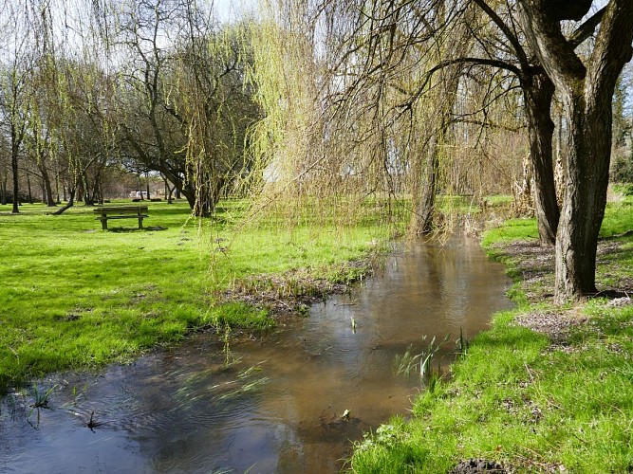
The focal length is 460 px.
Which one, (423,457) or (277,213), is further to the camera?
(277,213)

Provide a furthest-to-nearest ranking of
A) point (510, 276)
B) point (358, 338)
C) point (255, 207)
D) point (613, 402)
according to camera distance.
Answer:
point (510, 276)
point (358, 338)
point (255, 207)
point (613, 402)

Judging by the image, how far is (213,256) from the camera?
4168 millimetres

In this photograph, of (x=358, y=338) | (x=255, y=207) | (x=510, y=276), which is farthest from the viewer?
(x=510, y=276)

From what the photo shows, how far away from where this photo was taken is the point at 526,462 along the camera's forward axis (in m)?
2.72

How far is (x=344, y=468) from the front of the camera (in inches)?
128

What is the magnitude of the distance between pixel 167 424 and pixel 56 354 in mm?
2062

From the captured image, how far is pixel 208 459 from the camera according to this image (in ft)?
11.4

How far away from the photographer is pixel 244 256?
10.4 metres

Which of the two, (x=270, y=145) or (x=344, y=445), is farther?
(x=270, y=145)

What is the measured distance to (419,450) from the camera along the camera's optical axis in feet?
10.3

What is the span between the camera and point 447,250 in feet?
38.6

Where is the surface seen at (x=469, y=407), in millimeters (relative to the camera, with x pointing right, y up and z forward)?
(1195, -1332, 3599)

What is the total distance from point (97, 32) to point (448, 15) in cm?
528

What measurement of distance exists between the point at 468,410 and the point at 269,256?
24.2ft

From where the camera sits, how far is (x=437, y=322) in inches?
244

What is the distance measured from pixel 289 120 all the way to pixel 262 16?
137cm

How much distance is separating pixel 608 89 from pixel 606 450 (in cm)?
398

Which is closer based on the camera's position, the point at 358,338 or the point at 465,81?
the point at 358,338

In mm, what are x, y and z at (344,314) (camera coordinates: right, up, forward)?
(425, -1152, 6891)

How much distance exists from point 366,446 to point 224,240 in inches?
96.1

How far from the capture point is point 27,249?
1106 cm

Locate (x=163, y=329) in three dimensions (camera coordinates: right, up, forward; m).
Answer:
(-1.97, -1.19, 6.01)
